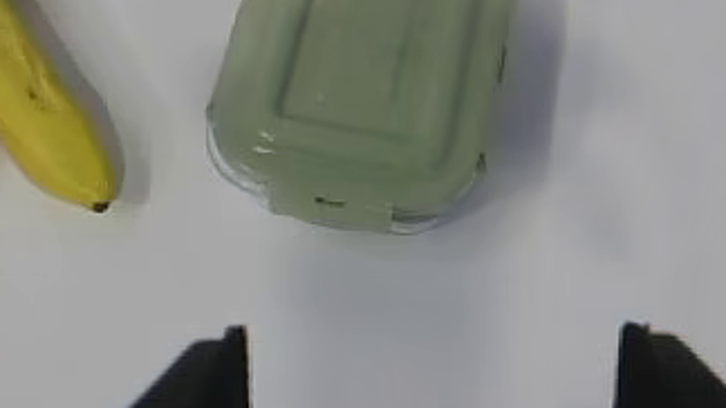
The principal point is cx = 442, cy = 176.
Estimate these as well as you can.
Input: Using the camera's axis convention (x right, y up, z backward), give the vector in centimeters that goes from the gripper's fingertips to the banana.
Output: (-17.2, 9.2, -32.3)
